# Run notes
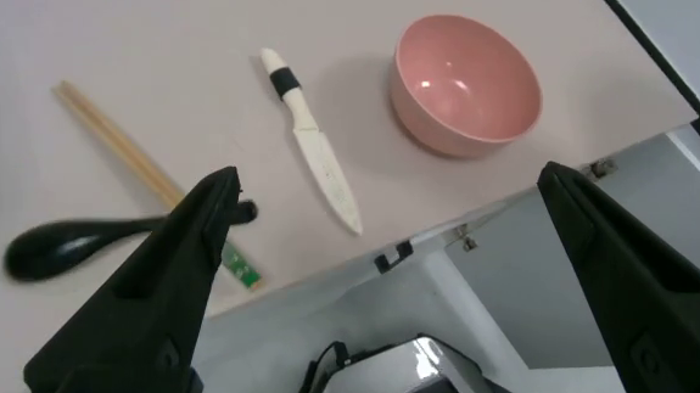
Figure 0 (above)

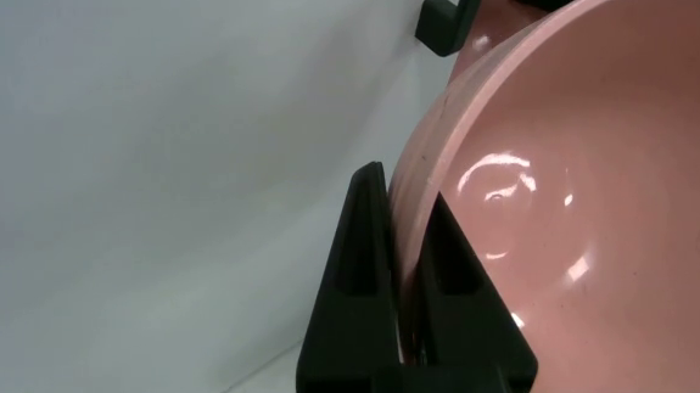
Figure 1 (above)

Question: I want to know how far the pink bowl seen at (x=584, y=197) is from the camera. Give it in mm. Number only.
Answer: 154

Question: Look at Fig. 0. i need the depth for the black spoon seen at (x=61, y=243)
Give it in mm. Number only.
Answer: 282

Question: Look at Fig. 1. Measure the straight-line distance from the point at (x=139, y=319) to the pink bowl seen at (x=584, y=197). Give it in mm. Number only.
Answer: 260

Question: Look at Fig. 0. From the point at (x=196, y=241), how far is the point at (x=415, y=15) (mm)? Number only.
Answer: 501

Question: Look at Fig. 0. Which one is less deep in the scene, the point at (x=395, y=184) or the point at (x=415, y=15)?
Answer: point at (x=395, y=184)

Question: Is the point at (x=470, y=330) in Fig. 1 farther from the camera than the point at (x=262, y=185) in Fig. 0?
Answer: nope

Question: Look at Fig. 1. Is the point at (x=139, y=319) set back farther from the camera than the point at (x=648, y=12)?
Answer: yep

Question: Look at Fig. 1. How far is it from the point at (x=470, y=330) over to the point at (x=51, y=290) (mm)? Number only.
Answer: 199

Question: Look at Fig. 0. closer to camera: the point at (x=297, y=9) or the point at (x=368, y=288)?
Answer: point at (x=297, y=9)

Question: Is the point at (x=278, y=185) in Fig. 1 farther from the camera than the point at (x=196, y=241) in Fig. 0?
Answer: yep

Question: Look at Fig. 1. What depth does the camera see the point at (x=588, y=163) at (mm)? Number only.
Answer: 150

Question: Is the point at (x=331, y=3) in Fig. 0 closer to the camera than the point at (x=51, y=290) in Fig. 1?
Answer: nope

